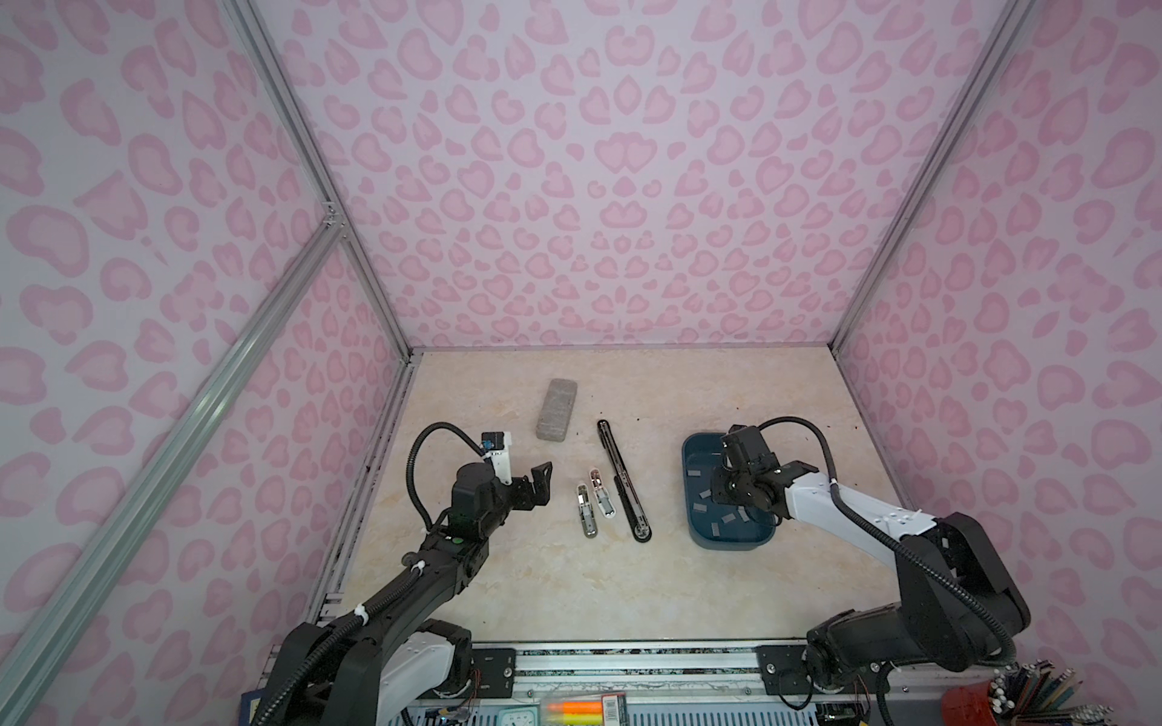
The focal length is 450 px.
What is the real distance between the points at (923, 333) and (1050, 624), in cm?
54.6
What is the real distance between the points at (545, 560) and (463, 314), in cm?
66.0
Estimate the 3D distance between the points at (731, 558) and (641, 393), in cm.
43.7
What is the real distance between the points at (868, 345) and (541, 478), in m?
0.91
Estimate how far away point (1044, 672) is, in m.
0.60
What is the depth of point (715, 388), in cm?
114.7
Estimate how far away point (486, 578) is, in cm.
85.2
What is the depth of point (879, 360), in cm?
111.0
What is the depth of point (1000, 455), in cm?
79.1
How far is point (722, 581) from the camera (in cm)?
84.5
